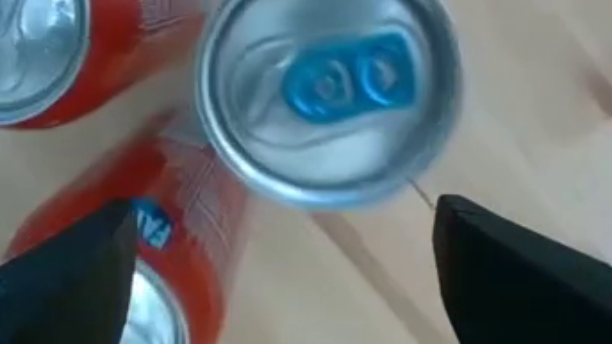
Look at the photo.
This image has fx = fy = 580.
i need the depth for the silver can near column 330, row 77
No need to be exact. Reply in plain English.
About 114 mm from the camera.
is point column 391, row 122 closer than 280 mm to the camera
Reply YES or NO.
YES
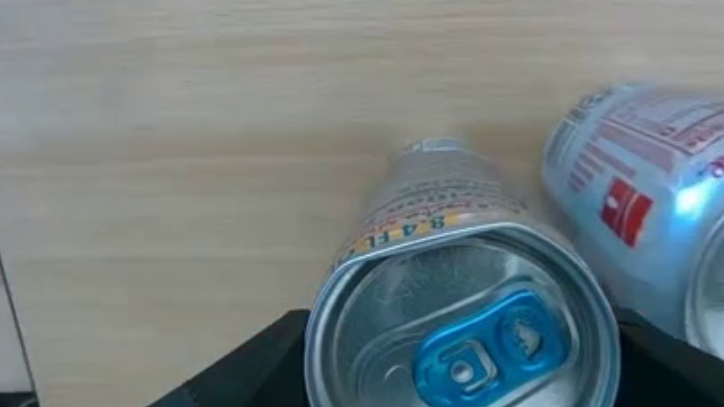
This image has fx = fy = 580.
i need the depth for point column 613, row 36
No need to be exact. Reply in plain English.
About 216 mm from the camera.
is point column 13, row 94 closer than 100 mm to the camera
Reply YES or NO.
NO
